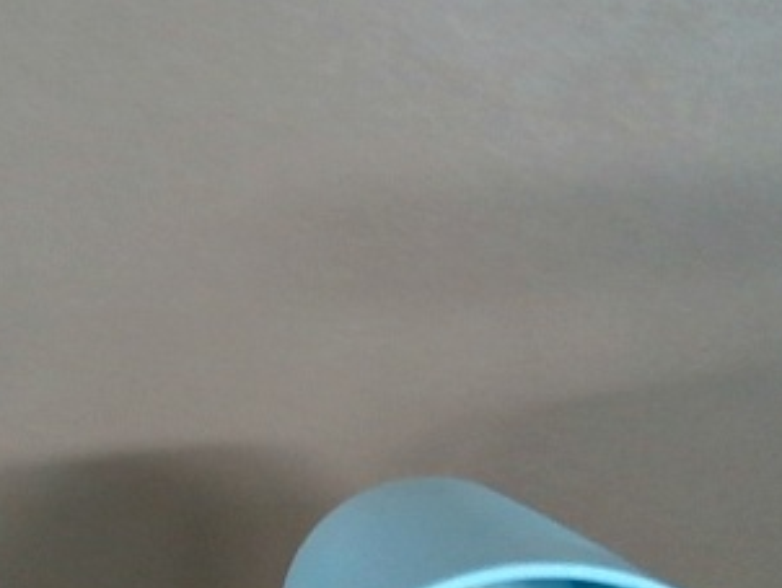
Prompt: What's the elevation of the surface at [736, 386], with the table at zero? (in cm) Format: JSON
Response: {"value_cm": 0.0}

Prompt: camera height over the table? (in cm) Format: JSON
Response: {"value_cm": 24.9}

